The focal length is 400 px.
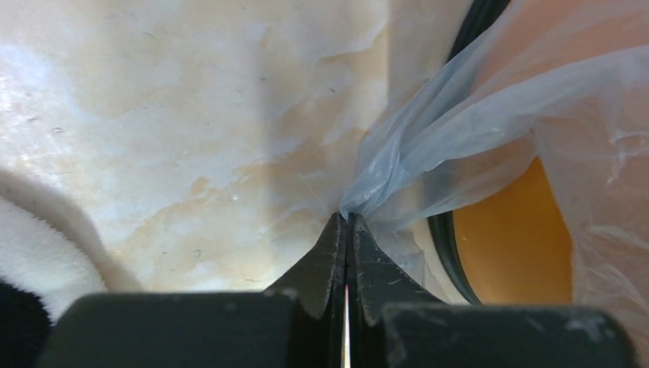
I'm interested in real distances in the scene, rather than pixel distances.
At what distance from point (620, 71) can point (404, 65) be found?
3.41 inches

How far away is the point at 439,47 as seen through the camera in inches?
5.37

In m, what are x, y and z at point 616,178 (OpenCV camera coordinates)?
(0.120, -0.002, 0.155)

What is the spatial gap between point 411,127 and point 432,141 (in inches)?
0.42

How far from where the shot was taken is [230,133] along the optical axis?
12.9 centimetres

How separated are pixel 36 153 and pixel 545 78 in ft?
0.56

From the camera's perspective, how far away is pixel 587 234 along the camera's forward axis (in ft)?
0.55

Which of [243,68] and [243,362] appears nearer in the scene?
[243,362]

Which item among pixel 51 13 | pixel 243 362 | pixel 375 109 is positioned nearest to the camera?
pixel 243 362

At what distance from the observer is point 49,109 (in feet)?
0.37

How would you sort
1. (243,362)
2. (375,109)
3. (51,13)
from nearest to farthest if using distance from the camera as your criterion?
(243,362) < (51,13) < (375,109)

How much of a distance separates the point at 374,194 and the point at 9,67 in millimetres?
116

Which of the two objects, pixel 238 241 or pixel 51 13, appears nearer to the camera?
pixel 51 13

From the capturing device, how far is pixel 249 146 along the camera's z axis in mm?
133

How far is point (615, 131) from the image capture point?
5.95 inches

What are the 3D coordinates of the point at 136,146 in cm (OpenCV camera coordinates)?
(-5.7, -1.1, 12.3)

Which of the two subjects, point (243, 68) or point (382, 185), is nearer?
point (243, 68)

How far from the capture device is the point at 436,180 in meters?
0.16

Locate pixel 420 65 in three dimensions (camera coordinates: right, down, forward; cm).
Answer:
(3.4, -4.2, 13.7)

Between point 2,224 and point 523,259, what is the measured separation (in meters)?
0.19

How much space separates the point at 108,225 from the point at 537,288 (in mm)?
175

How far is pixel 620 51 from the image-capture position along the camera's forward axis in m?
0.14

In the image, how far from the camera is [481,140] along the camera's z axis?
0.15m
